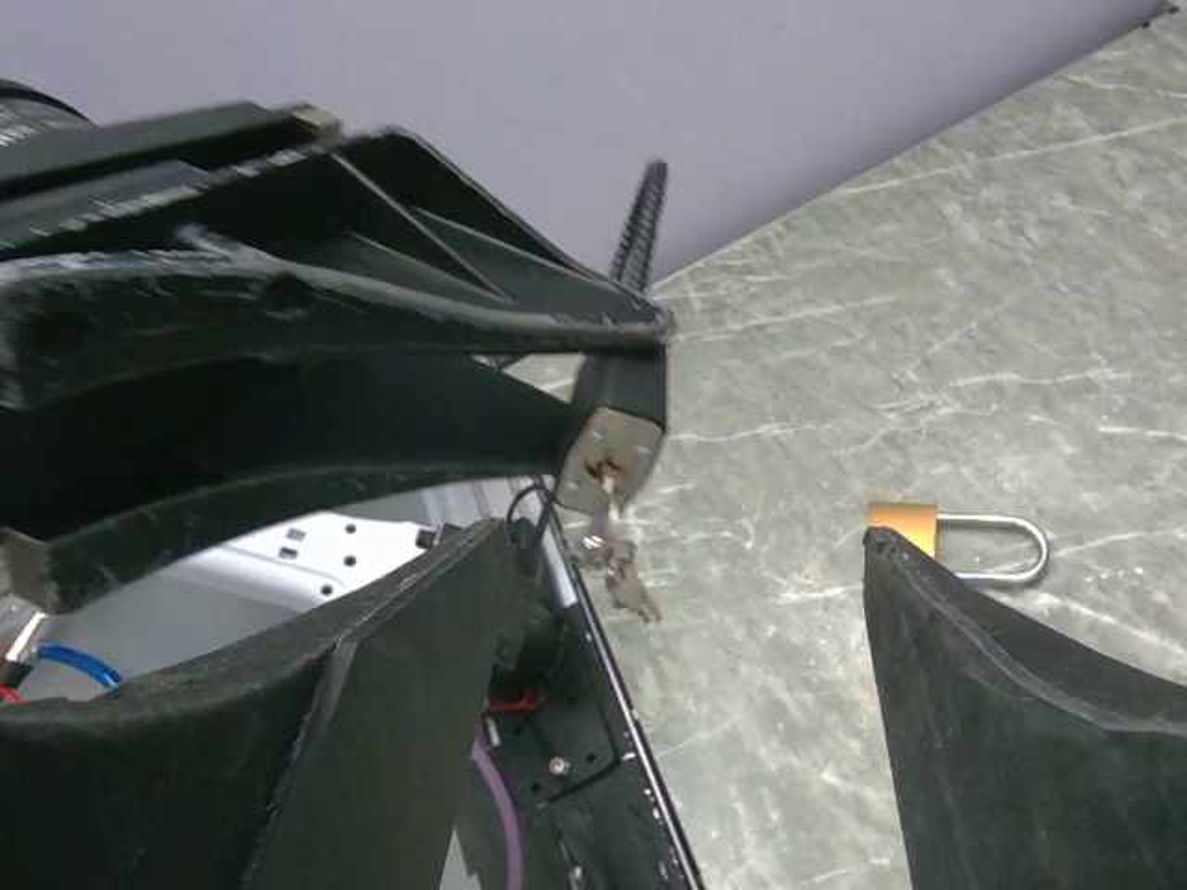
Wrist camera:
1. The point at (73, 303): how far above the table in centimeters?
45.2 centimetres
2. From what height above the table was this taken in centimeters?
51.8 centimetres
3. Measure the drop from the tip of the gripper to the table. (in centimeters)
38.5 centimetres
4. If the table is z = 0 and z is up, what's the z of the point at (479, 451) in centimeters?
37.2 centimetres
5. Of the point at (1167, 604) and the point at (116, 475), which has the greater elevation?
the point at (116, 475)
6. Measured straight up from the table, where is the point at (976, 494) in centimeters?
0.0 centimetres
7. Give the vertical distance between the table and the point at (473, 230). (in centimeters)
39.7 centimetres
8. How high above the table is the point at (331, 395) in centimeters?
38.9 centimetres
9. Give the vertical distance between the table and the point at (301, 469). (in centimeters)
39.5 centimetres
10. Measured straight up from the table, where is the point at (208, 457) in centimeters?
40.5 centimetres
